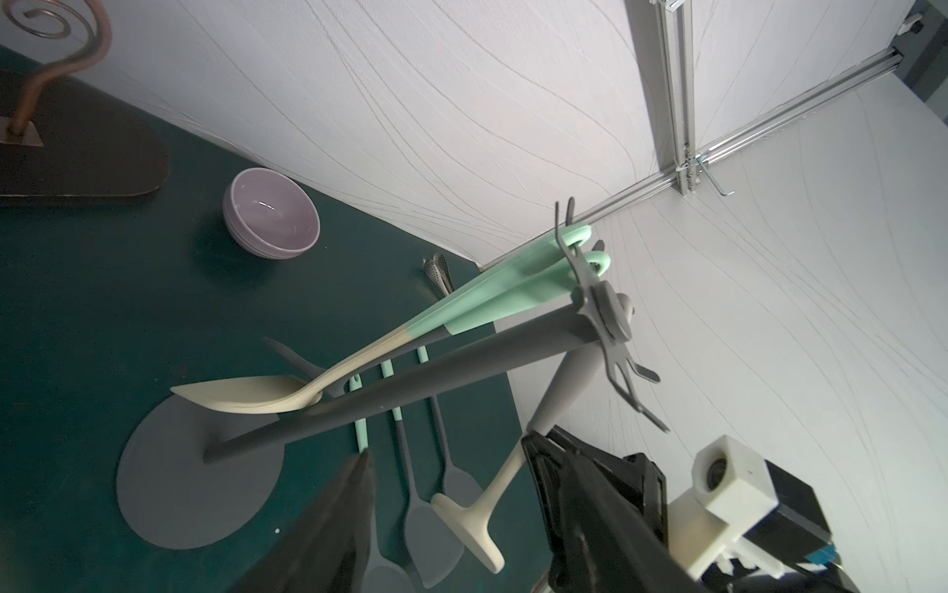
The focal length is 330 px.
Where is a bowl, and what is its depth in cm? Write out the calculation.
Position in the image: (271, 219)
Endpoints: (246, 250), (294, 182)
Size in the image = √((294 − 246)² + (250 − 182)²) = 83 px
Real size ≈ 11.5 cm
Depth = focal length × real size ÷ size in the image = 330 × 11.5 ÷ 83 = 45.7 cm
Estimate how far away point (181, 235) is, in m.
0.385
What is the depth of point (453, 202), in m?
0.727
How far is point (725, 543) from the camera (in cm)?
17.9
